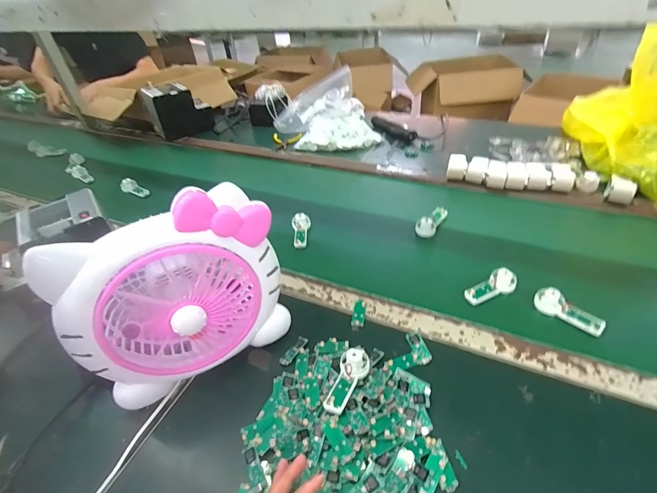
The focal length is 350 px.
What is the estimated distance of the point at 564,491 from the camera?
1.213 feet

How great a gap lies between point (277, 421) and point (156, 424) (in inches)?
6.58

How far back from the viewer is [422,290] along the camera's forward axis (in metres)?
0.704

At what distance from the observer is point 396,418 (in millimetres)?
420

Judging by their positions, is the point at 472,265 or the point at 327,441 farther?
the point at 472,265

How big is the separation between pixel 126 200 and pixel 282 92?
639mm

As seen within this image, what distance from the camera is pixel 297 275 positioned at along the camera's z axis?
64.3 centimetres

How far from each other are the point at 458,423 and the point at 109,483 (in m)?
0.422

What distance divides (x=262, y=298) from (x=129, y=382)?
0.198 m

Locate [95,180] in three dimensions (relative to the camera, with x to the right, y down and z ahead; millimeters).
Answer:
(-666, -188, 997)

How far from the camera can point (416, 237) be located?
725 millimetres

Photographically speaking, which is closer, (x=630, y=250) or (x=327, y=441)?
(x=327, y=441)

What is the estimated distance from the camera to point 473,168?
830mm

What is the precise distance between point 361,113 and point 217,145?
476 mm

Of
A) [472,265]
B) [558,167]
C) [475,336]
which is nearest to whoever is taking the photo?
[475,336]

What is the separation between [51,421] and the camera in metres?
0.466

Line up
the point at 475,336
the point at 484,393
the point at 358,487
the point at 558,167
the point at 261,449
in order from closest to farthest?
the point at 358,487, the point at 261,449, the point at 484,393, the point at 475,336, the point at 558,167

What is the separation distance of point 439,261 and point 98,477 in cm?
62.6

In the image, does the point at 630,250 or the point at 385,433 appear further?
the point at 630,250

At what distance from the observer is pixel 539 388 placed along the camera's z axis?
45.7 cm

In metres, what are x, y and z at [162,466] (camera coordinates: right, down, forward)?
(-0.204, 0.270, 0.428)

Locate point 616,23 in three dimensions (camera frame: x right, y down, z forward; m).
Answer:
(0.220, -0.170, 0.266)

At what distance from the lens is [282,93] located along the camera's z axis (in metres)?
1.221
